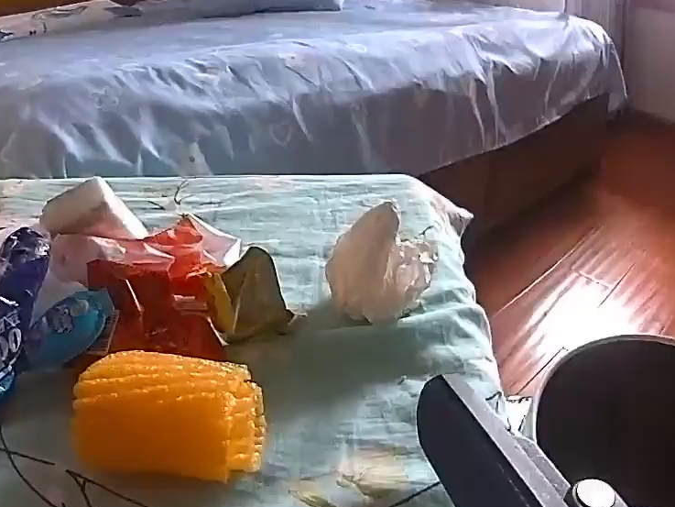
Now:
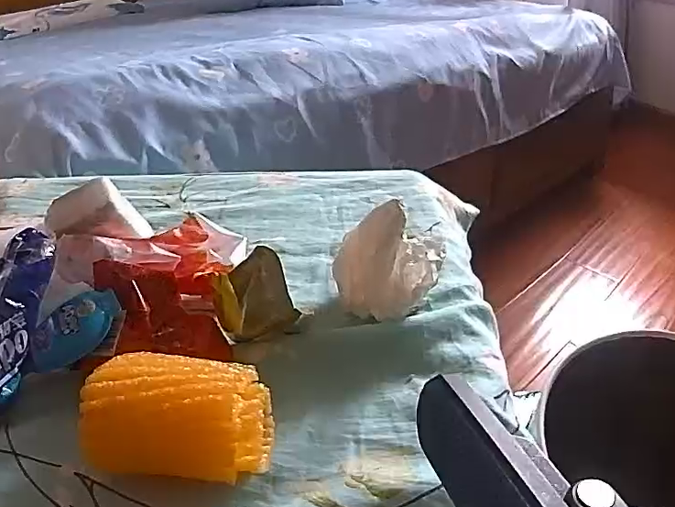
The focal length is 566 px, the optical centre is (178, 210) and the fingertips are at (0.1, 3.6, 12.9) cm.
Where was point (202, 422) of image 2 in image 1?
[195, 420]
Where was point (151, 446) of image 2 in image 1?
[143, 444]
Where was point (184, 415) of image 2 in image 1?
[177, 413]
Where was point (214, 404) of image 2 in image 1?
[207, 402]
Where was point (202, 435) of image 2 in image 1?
[195, 433]
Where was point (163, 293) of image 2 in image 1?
[157, 294]
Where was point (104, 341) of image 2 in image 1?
[98, 340]
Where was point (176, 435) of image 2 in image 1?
[168, 434]
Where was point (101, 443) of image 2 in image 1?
[93, 441]
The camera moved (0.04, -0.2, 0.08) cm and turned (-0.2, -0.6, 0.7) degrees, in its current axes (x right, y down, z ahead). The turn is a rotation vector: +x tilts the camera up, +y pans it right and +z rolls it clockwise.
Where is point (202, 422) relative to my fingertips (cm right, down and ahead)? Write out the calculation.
Match in image 1: (195, 420)
Lens distortion: small
Corrected for the turn = (195, 420) rotated by (0.2, 0.6, -0.7) degrees = (203, 418)
Disparity in y = 418 - 422 = -4 px, too small to triangulate
Depth by eye: about 20.5 cm
Right of the camera: about 0.9 cm
Down from the camera: about 8.0 cm
From the fingertips = (right, down, depth) - fingertips = (0.9, 8.0, 20.5) - (0.1, 3.6, 12.9) = (0.8, 4.4, 7.6) cm
Between the fingers? no
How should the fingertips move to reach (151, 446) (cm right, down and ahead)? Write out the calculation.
Match in image 1: (143, 444)
Lens distortion: too large to triangulate
Depth by eye: about 20.8 cm
Right of the camera: about -1.1 cm
Down from the camera: about 9.2 cm
From the fingertips = (right, down, depth) - fingertips = (-1.1, 9.2, 20.8) - (0.1, 3.6, 12.9) = (-1.2, 5.6, 7.9) cm
Between the fingers? no
